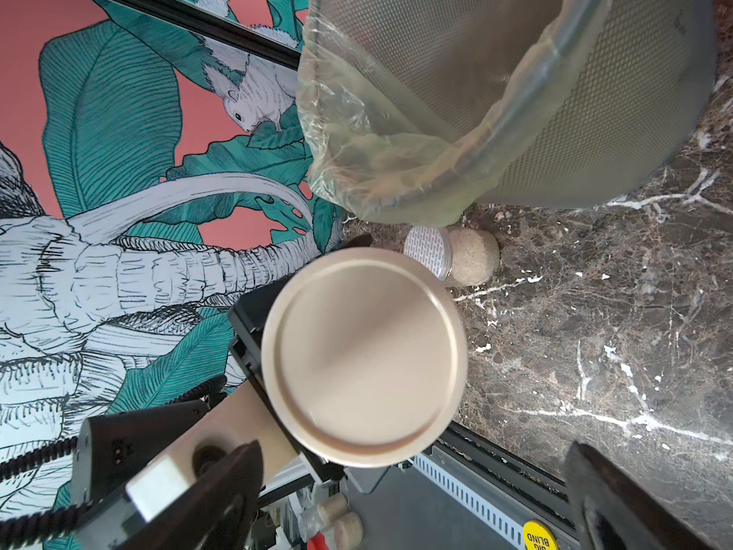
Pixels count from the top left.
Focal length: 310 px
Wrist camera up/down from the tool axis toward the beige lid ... up
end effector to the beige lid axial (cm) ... 3.7
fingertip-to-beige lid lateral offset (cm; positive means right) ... -1.9
